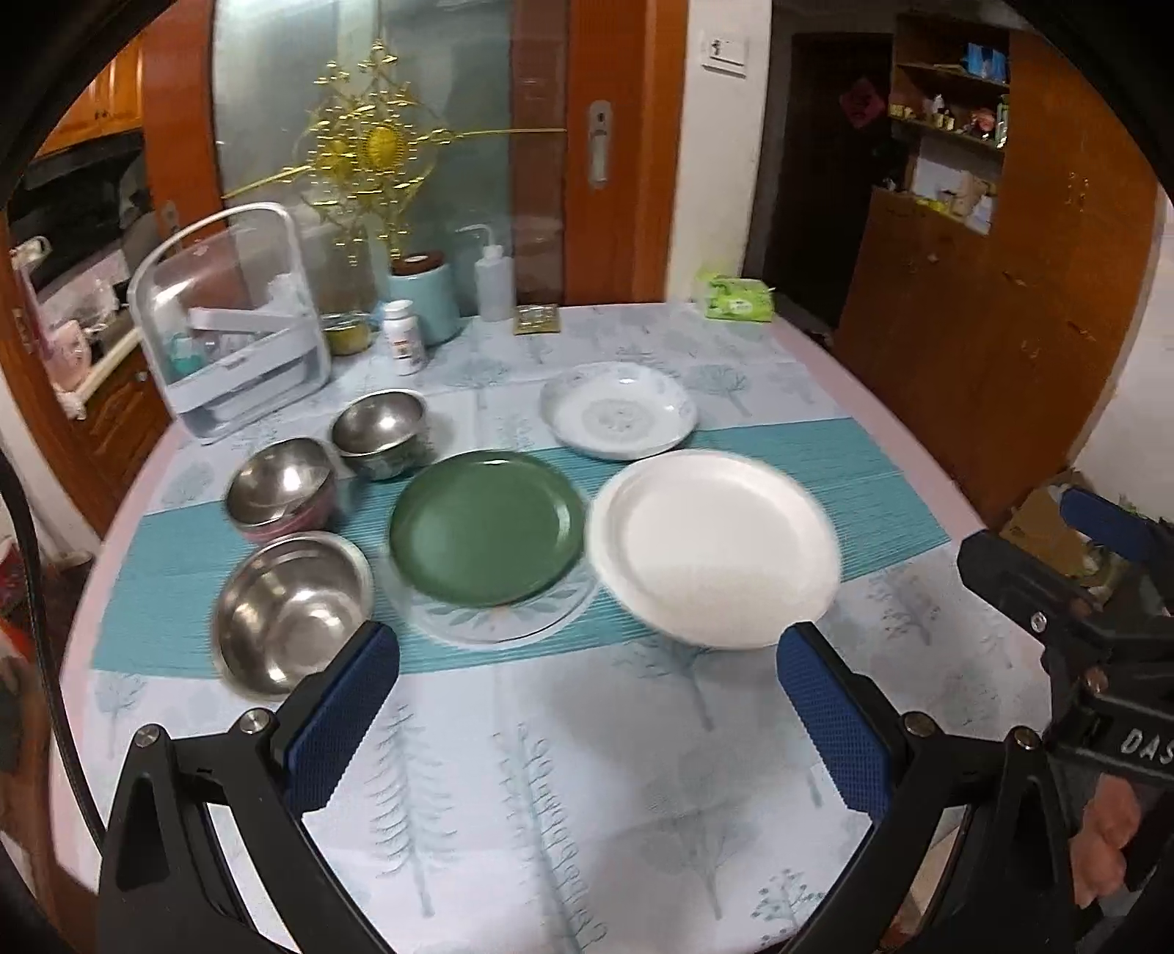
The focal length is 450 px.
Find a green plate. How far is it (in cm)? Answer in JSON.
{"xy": [486, 528], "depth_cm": 39.4}
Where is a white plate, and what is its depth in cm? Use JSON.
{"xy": [706, 544], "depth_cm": 38.8}
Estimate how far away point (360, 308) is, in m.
0.705
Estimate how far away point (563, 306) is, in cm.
79.7
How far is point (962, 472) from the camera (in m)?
1.382
